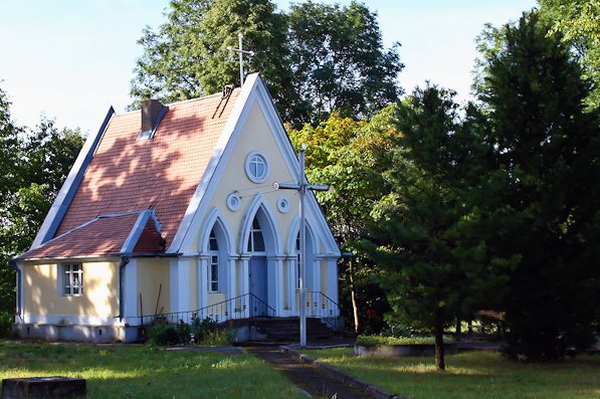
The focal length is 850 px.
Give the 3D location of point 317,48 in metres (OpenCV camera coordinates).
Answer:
(1.04, -9.17, 51.84)

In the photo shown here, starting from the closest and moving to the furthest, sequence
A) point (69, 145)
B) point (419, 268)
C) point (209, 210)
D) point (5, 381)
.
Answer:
1. point (5, 381)
2. point (419, 268)
3. point (209, 210)
4. point (69, 145)

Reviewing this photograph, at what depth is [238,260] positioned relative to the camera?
93.8 ft

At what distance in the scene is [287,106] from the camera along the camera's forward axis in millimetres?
48196

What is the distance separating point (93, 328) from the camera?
27.0 metres

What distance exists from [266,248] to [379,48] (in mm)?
25657

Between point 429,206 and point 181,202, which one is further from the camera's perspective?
point 181,202

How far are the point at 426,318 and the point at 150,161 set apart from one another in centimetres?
1640

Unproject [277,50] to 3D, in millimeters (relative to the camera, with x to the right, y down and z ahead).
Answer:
(-1157, -7769, 44473)

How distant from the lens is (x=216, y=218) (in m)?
27.7

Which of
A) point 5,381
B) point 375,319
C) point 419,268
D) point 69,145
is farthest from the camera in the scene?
point 69,145

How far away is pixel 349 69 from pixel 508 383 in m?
39.1

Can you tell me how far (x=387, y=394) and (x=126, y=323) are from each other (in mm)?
14776

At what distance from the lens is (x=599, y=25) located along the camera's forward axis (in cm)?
1939

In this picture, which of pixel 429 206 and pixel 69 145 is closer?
pixel 429 206

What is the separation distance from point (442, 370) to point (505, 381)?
7.07 ft

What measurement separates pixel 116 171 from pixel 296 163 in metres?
6.67

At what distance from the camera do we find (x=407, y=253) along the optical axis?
1684cm

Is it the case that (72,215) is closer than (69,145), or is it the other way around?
(72,215)

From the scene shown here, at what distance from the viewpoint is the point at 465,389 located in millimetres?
13715

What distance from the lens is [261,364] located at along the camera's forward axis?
60.6 feet

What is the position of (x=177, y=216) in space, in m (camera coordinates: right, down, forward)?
(-3.97, 0.55, 27.49)

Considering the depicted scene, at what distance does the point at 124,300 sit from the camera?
1031 inches
